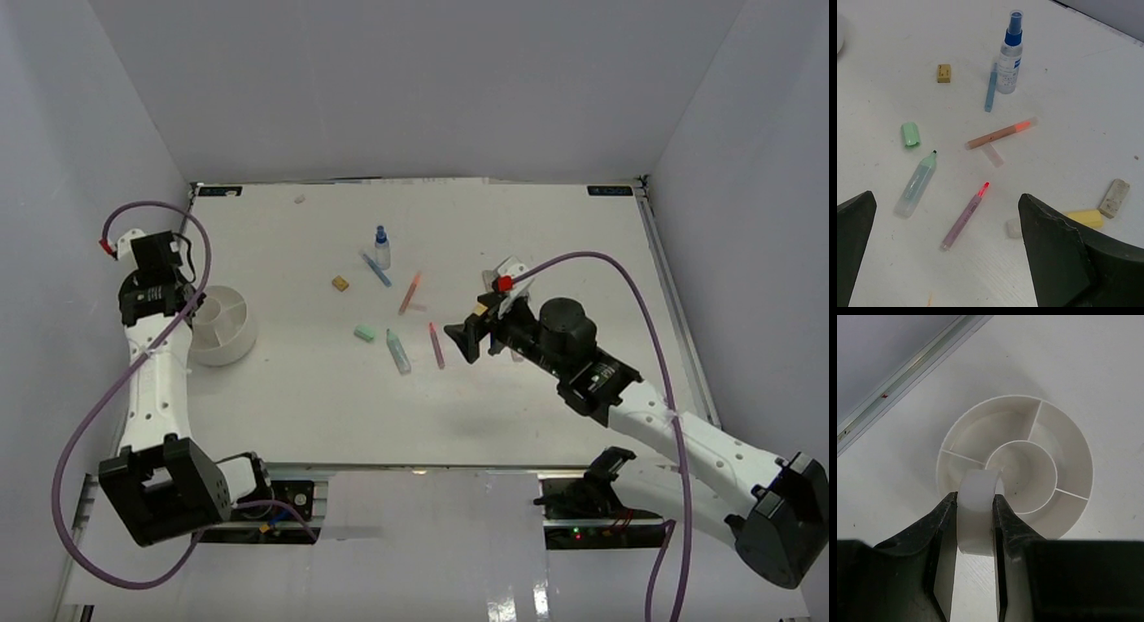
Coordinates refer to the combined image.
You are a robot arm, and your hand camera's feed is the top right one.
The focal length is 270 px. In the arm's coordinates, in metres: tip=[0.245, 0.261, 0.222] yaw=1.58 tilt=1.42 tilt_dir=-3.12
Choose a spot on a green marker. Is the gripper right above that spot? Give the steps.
Green marker: at (917, 182)
Where the gripper would land: (959, 269)
Offset right in the picture ~ -0.057 m
Offset up in the picture ~ 0.110 m
Picture right, in the arm's axes = (cos(yaw), sin(yaw)) = (cos(1.58), sin(1.58)) = (-0.009, 1.000)
Picture up, in the arm's axes = (-sin(yaw), cos(yaw)) = (-1.000, -0.009)
Move = offset right * picture right + offset up * picture up = -0.057 * (-0.009, 1.000) + 0.110 * (-1.000, -0.009) = (-0.109, -0.058) m
Goal = tip + move = (0.245, 0.261) + (-0.109, -0.058) = (0.136, 0.203) m
Distance to move = sqrt((-0.109)**2 + (-0.058)**2) = 0.123 m
Lined up (within 0.02 m)? 0.123 >= 0.02, so no
